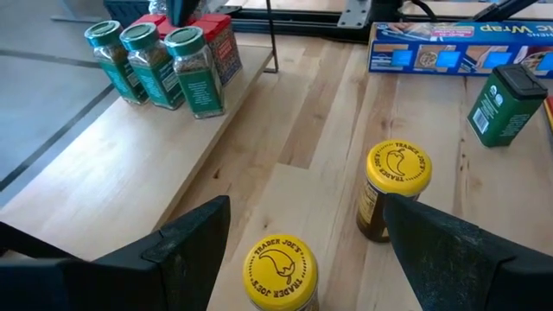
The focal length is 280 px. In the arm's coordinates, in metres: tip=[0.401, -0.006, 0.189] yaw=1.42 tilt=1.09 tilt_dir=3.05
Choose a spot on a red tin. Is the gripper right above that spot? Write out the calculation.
Red tin: pixel (223, 45)
Going straight down, the gripper lands at: (310, 280)
Offset right in the image ≈ -0.098 m
Offset up in the image ≈ 0.323 m
Image right, in the arm's axes = (cos(yaw), sin(yaw)) = (cos(1.42), sin(1.42)) = (0.150, 0.989)
Image up, in the arm's axes = (-sin(yaw), cos(yaw)) = (-0.989, 0.150)
Move = offset right × image right + offset up × image up = -0.098 × (0.150, 0.989) + 0.323 × (-0.989, 0.150) = (-0.334, -0.048) m
New position = tip + move = (0.401, -0.006) + (-0.334, -0.048) = (0.067, -0.054) m
Length of the move = √((-0.334)² + (-0.048)²) = 0.337 m
Lined up (within 0.02 m)? 0.337 ≥ 0.02, so no
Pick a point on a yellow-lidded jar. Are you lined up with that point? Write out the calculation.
Yellow-lidded jar: pixel (281, 265)
Going straight down, the gripper lands at: (310, 280)
Offset right in the image ≈ -0.018 m
Offset up in the image ≈ 0.009 m
Image right, in the arm's axes = (cos(yaw), sin(yaw)) = (cos(1.42), sin(1.42)) = (0.150, 0.989)
Image up, in the arm's axes = (-sin(yaw), cos(yaw)) = (-0.989, 0.150)
Move = offset right × image right + offset up × image up = -0.018 × (0.150, 0.989) + 0.009 × (-0.989, 0.150) = (-0.012, -0.016) m
New position = tip + move = (0.401, -0.006) + (-0.012, -0.016) = (0.389, -0.022) m
Length of the move = √((-0.012)² + (-0.016)²) = 0.02000 m
Lined up (within 0.02 m)? 0.02000 ≥ 0.02, so no
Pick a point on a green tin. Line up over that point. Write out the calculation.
Green tin: pixel (506, 103)
Going straight down, the gripper lands at: (310, 280)
Offset right in the image ≈ 0.231 m
Offset up in the image ≈ 0.194 m
Image right, in the arm's axes = (cos(yaw), sin(yaw)) = (cos(1.42), sin(1.42)) = (0.150, 0.989)
Image up, in the arm's axes = (-sin(yaw), cos(yaw)) = (-0.989, 0.150)
Move = offset right × image right + offset up × image up = 0.231 × (0.150, 0.989) + 0.194 × (-0.989, 0.150) = (-0.157, 0.258) m
New position = tip + move = (0.401, -0.006) + (-0.157, 0.258) = (0.244, 0.252) m
Length of the move = √((-0.157)² + 0.258²) = 0.302 m
Lined up before the move (within 0.02 m)? 0.302 ≥ 0.02, so no
